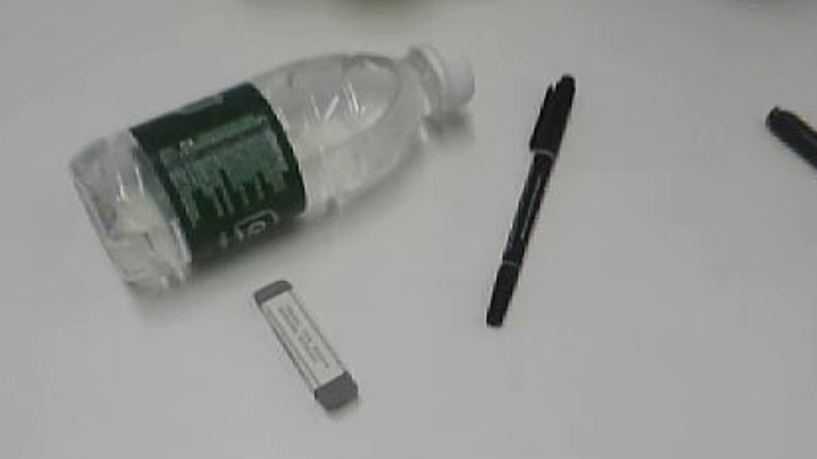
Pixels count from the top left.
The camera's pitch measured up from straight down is 33°.
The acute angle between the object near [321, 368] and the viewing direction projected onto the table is 38°.
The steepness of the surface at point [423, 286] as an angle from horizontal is 0°.
